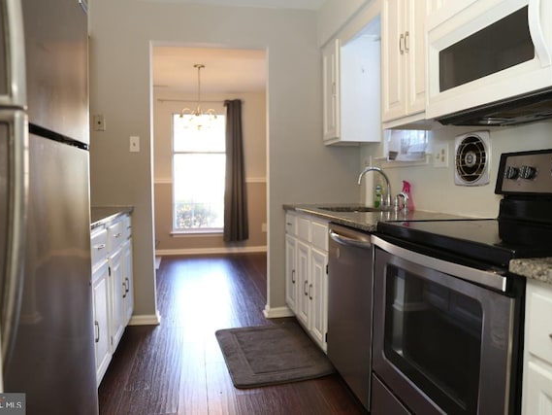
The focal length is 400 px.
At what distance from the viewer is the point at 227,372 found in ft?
7.14

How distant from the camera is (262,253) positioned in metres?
5.82

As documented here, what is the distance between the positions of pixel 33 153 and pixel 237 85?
4.76m

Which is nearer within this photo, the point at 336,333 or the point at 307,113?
the point at 336,333

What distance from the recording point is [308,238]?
2.50m

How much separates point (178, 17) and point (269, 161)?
1.22 m

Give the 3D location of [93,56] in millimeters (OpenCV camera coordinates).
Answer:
(-1272, -1049, 2743)

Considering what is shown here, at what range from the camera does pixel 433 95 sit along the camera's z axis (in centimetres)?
161

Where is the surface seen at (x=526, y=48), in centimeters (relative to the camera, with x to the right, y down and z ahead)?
(73, -47, 117)

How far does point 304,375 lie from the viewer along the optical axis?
7.00 feet

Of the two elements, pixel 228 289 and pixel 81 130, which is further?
pixel 228 289

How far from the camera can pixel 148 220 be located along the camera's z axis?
288 cm

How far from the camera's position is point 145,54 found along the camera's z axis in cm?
280

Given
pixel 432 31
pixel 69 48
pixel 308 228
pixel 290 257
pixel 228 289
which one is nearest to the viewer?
pixel 69 48

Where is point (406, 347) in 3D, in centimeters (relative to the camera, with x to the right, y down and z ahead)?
(46, 50, 142)

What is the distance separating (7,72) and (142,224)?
7.38ft

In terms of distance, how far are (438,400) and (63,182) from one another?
4.02 ft

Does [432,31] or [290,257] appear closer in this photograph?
[432,31]

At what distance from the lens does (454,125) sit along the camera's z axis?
1.82 metres

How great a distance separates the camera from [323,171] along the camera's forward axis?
10.2ft

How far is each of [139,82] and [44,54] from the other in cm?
208

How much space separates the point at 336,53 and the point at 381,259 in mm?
1730

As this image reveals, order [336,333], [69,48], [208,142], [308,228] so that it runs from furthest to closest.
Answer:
1. [208,142]
2. [308,228]
3. [336,333]
4. [69,48]
